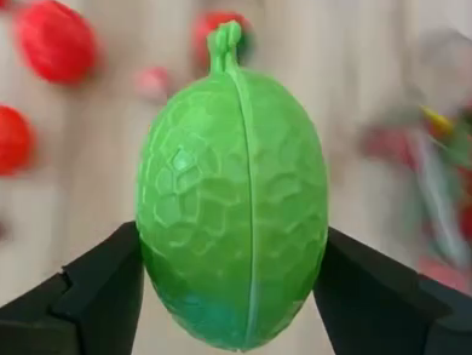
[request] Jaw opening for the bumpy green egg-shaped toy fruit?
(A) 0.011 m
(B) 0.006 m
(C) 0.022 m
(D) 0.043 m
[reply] (D)
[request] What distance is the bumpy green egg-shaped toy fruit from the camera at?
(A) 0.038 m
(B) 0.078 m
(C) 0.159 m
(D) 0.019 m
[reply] (B)
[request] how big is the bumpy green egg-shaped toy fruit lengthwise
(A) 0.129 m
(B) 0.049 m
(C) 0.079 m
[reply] (C)
